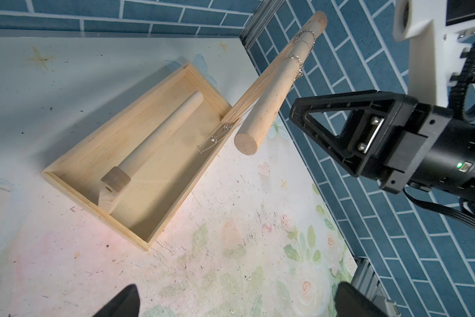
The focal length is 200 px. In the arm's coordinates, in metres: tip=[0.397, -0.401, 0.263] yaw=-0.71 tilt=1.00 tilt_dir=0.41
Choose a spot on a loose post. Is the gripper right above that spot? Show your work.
Loose post: at (159, 134)
Spot straight below the gripper: (139, 269)
Offset right in the image ≈ -0.028 m, ignoring height (the point only appears right of the landing spot because of the viewpoint)
Offset up in the image ≈ 0.120 m
Image right, in the arm's axes = (cos(yaw), sin(yaw)) = (cos(-0.71), sin(-0.71)) = (0.758, -0.652)
Image up, in the arm's axes = (-sin(yaw), cos(yaw)) = (0.652, 0.758)
Move = offset right × image right + offset up × image up = -0.028 × (0.758, -0.652) + 0.120 × (0.652, 0.758) = (0.057, 0.109) m
Goal = tip + move = (0.397, -0.401) + (0.057, 0.109) = (0.454, -0.292) m
Distance to move = √(0.057² + 0.109²) = 0.123 m
Lined up (within 0.02 m)? 0.123 ≥ 0.02, so no
